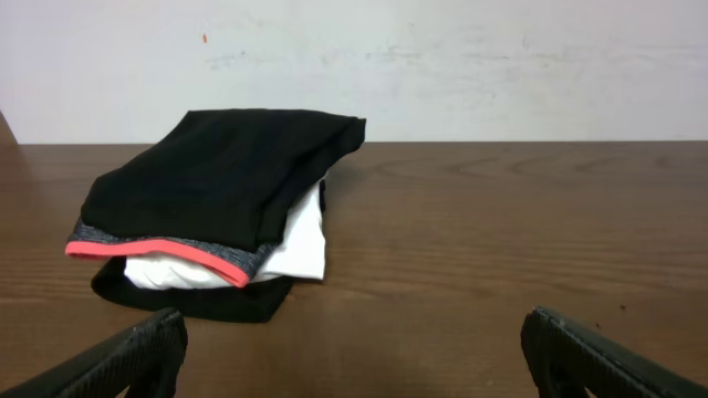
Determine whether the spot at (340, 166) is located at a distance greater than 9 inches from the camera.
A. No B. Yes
B
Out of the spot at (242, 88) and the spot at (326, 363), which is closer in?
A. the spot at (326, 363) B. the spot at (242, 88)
A
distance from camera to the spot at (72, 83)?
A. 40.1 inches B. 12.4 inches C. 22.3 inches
C
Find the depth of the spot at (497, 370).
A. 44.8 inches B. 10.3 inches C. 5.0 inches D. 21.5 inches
B
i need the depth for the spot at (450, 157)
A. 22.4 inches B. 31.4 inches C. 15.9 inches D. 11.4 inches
A
